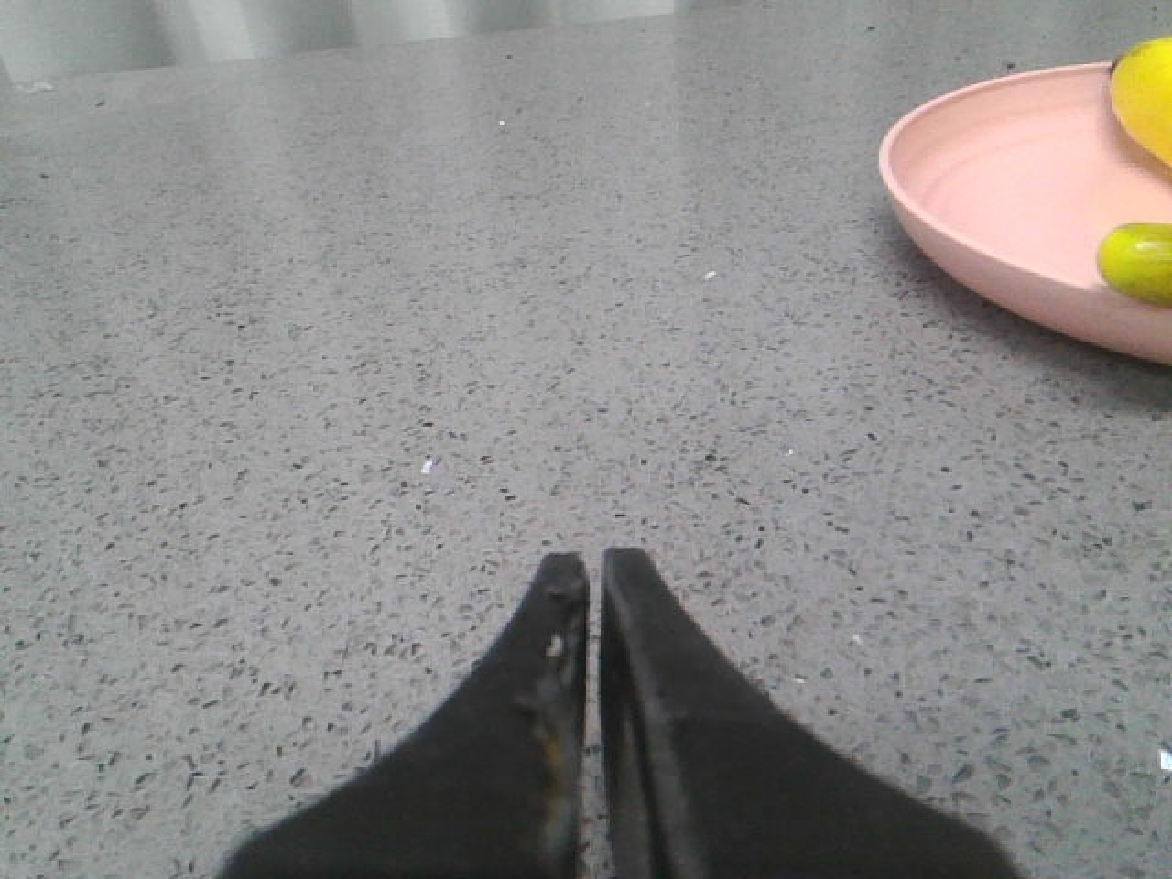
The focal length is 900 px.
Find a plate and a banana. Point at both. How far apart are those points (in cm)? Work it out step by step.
Plate: pixel (998, 184), depth ~ 31.5 cm
Banana: pixel (1139, 262), depth ~ 18.6 cm
Offset across the image ~ 5.6 cm
Depth offset = 31.5 - 18.6 = 12.9 cm
Distance = sqrt(offset across the image**2 + depth offset**2) = sqrt(5.6**2 + 12.9**2) = 14.1 cm
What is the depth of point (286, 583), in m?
0.196
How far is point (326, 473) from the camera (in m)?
0.227
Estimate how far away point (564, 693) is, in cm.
7.8
